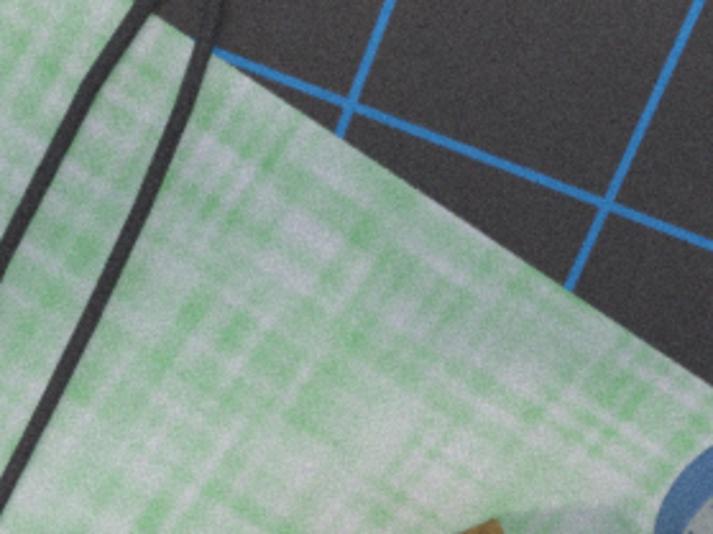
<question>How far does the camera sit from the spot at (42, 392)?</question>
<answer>22.2 cm</answer>
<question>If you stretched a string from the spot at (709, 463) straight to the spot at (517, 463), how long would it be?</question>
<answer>3.7 cm</answer>
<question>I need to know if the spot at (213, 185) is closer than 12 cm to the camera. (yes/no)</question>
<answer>No</answer>
